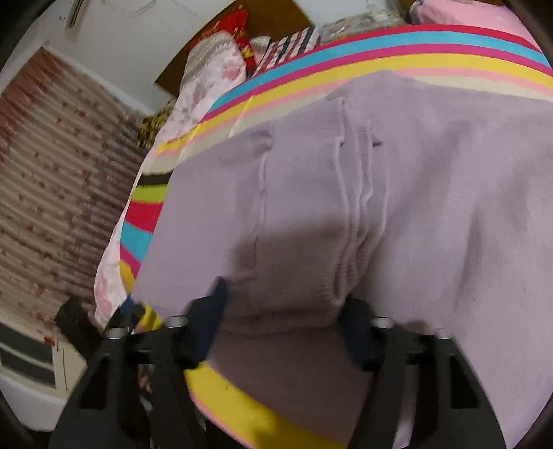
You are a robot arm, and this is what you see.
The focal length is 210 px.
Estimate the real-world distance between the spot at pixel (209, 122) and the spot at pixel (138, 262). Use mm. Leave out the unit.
349

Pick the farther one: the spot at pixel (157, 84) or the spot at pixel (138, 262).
spot at pixel (157, 84)

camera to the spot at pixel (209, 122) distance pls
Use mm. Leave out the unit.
424

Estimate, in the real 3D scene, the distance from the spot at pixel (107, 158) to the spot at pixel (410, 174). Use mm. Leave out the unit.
2326

